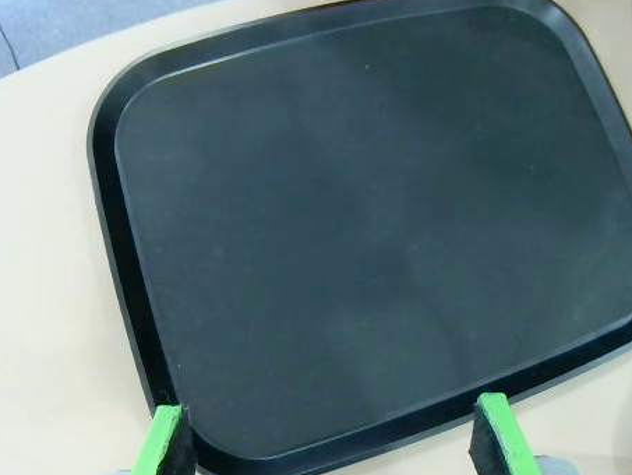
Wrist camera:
Tell me how far it is between the point at (69, 17) and the black plastic tray seen at (388, 208). (Unit: cm) Number only.
137.3

What is the depth value of the black plastic tray seen at (388, 208) in cm? Number only.
28.8

For this image, determine the depth of the point at (487, 122). (Unit: cm) Number only.
30.4

Not the pixel distance, the real one: how far is the point at (258, 94) from the point at (382, 312) in cm? Number only.
14.9

What depth does the camera see the point at (69, 17) at in cm? Number only.
125.0

